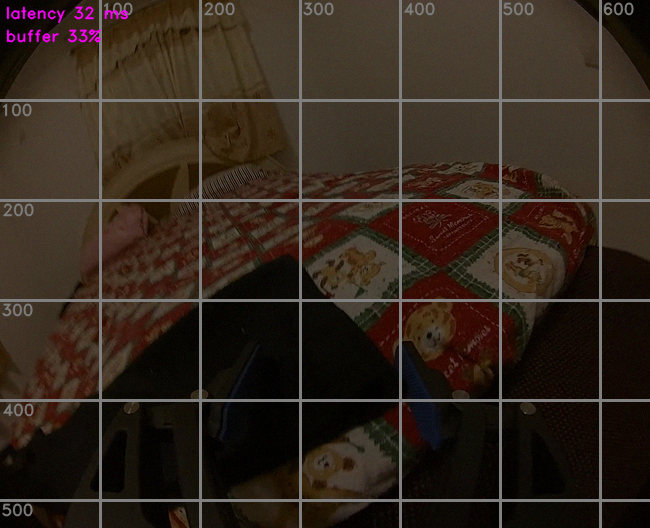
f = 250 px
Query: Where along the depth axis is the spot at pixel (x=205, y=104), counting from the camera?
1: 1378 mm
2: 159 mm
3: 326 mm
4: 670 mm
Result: 1
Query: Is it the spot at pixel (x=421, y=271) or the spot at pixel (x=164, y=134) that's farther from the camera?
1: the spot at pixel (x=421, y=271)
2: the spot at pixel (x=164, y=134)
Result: 2
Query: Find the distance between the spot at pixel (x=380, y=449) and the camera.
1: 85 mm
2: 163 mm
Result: 1
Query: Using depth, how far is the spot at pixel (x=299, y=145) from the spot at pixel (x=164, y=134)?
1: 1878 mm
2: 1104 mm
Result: 2
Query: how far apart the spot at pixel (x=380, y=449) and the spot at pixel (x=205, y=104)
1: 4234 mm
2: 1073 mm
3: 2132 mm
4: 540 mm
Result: 3
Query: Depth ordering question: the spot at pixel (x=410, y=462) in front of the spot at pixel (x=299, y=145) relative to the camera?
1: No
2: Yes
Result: 2
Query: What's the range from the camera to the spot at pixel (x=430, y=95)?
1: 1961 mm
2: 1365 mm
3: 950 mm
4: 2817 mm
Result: 3
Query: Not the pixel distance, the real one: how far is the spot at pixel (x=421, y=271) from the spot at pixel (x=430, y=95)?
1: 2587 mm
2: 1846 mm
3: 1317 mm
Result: 3
